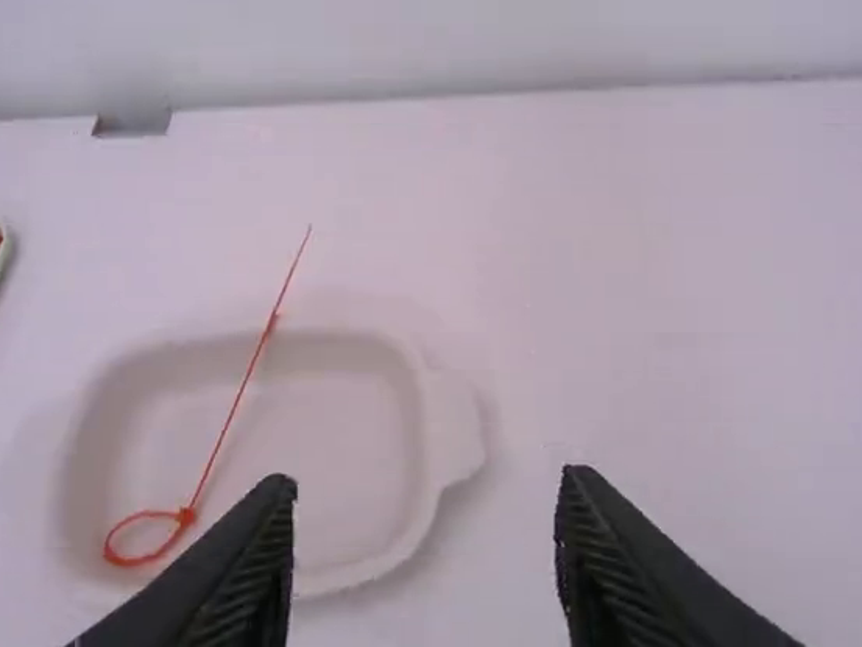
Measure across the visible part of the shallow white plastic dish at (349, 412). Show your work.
Actual size ≈ 21.4 cm
Opposite edges: (74, 450), (484, 453)
Apparent size = √((484 - 74)² + (453 - 450)²) = 410 px
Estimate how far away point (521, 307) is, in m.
0.40
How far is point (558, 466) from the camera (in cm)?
33.8
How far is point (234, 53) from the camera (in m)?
0.52
